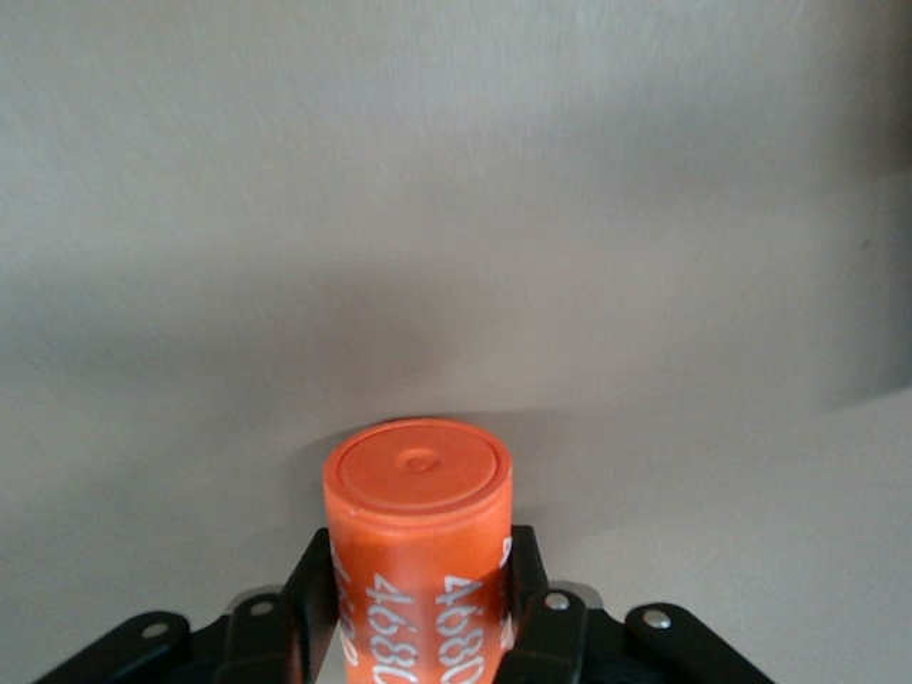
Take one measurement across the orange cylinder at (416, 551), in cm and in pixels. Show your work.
Actual size ≈ 4.1 cm
Edge pixels: (333, 552), (509, 550)
Size in pixels = √((509 - 333)² + (552 - 550)²) = 176 px
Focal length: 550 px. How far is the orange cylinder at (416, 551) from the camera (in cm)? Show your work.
Depth = focal length · actual size / size in pixels = 550 · 4.1 / 176 = 12.8 cm
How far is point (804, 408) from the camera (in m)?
0.174
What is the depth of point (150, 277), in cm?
13.5
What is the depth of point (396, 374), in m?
0.152
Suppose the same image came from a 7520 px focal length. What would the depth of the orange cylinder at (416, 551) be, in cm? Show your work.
Depth = focal length · actual size / size in pixels = 7520 · 4.1 / 176 = 175.2 cm
